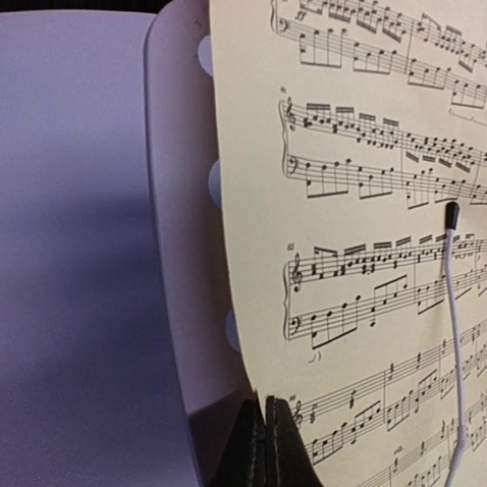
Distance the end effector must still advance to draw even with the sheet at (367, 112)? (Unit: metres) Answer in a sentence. Looking down the gripper's axis, the fingertips are behind the sheet at (367, 112) by 0.062 metres.
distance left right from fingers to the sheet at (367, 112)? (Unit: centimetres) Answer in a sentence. The TCP must translate sideways to align with the sheet at (367, 112), by 3.7 centimetres right.
